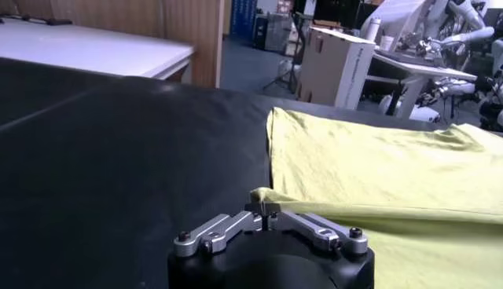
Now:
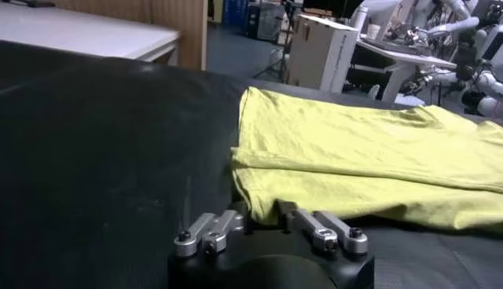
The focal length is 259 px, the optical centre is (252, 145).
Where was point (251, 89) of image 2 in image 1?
[276, 109]
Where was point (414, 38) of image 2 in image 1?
[427, 48]
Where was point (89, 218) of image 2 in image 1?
[121, 273]
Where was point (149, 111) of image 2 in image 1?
[174, 137]
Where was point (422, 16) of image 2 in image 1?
[434, 26]
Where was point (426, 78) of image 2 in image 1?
[441, 89]
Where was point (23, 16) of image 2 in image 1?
[42, 34]
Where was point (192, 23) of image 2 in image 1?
[207, 37]
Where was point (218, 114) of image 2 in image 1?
[245, 138]
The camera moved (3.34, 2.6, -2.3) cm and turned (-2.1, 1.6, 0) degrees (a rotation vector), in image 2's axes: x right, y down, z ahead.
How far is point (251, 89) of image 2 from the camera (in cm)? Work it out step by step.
Match in image 1: (276, 109)
Lens distortion: small
Corrected for the turn = (276, 109) rotated by (2.1, -1.6, 0) degrees = (269, 99)
Shift in x = 269 − 251 = 18 px
Pixels from centre = 269 − 252 = 17 px
Depth = (focal length × move right − pixels from centre × move ahead) / shift = (259 × 3.34 − 17 × (-2.3)) / 18 = (865.06 − (-39.1)) / 18 = 904.16 / 18 = 50.2 cm
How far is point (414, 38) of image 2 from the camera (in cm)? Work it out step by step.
Match in image 1: (427, 48)
Lens distortion: small
Corrected for the turn = (427, 48) rotated by (2.1, -1.6, 0) degrees = (419, 39)
Shift in x = 419 − 414 = 5 px, too small to triangulate
Depth ≈ 253.2 cm
